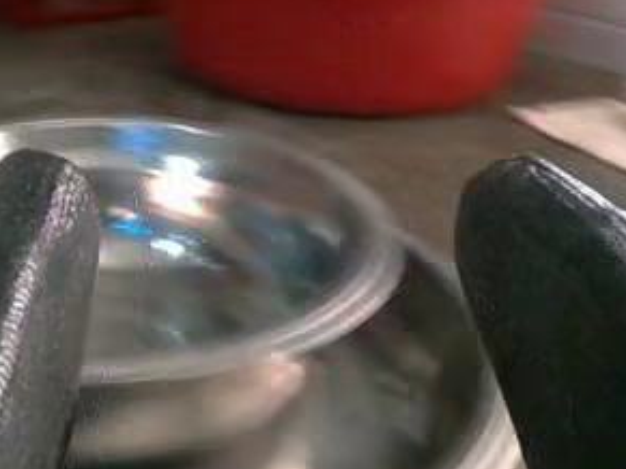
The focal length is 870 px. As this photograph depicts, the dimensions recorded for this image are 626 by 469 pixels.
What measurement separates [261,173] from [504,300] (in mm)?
179

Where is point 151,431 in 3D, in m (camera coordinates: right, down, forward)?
(-0.036, 0.043, 0.199)

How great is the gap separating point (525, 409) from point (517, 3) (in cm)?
43.2

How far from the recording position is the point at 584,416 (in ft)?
0.259

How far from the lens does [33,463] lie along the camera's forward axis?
6.8cm

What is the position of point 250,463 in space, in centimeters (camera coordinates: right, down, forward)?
(-1.6, 5.4, 21.7)

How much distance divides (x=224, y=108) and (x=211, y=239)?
0.226 meters

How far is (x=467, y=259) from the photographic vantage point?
10.4cm

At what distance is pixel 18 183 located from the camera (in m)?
0.085

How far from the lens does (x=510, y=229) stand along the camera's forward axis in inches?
3.68

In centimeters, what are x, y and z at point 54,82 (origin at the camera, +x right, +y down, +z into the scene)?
(-15.4, -9.0, 50.4)

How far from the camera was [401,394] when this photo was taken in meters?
0.231

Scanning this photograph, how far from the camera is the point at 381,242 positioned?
0.234 meters

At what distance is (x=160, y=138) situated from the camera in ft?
0.909

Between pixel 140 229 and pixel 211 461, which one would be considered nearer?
pixel 211 461

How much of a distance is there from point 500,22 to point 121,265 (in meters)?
0.292

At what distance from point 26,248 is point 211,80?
1.462 feet

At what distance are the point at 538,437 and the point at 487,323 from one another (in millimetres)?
15

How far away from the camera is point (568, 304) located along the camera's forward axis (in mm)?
81
